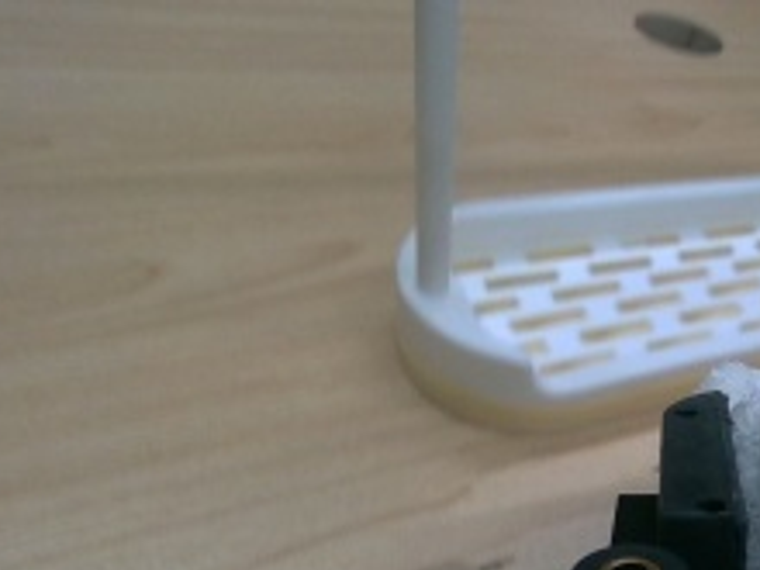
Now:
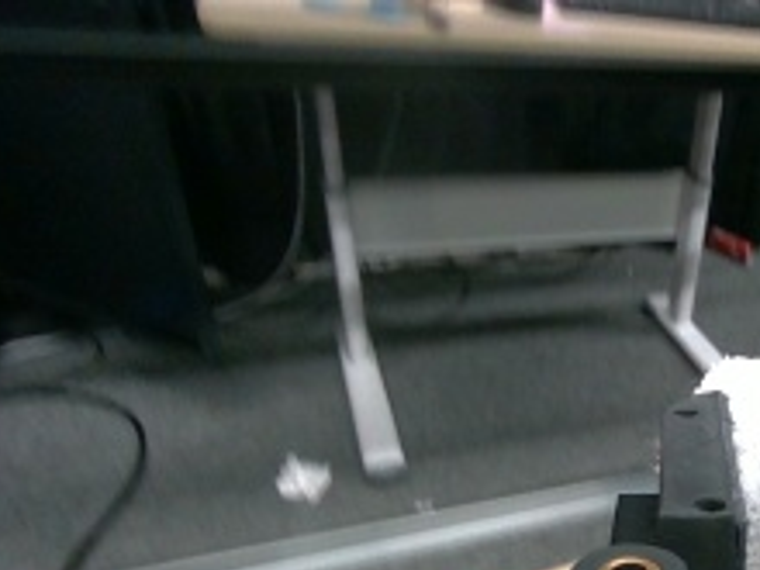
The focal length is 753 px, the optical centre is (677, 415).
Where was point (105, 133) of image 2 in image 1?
out of view
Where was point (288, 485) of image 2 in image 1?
hidden
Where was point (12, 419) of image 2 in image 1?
out of view
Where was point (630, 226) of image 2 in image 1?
out of view
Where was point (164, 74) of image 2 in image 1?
out of view
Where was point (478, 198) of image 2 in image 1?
out of view
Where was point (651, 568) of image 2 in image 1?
on the gripper
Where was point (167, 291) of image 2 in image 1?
out of view
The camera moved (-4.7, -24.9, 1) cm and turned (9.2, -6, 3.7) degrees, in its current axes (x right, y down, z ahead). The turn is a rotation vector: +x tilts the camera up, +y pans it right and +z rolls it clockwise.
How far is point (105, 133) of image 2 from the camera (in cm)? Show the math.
Same point in image 1: out of view, so can't triangulate
Estimated depth ~ 115.1 cm
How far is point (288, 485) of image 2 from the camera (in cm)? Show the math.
Same point in image 1: hidden, so can't triangulate
Estimated depth ~ 129.5 cm
